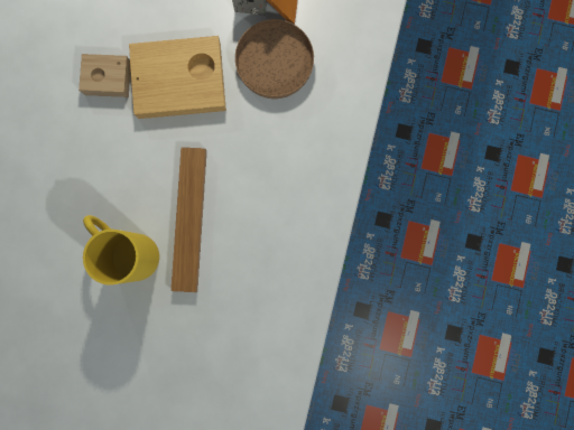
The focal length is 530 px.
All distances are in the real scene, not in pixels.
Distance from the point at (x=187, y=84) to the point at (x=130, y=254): 24.8 centimeters
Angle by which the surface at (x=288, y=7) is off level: 62 deg
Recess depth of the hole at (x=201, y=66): 1.6 centimeters
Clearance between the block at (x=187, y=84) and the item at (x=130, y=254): 15.0 centimeters
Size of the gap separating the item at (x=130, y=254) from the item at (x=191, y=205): 2.2 centimeters
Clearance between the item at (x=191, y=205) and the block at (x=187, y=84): 4.9 centimeters
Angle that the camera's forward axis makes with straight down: 5 deg
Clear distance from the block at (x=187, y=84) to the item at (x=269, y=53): 2.0 centimeters
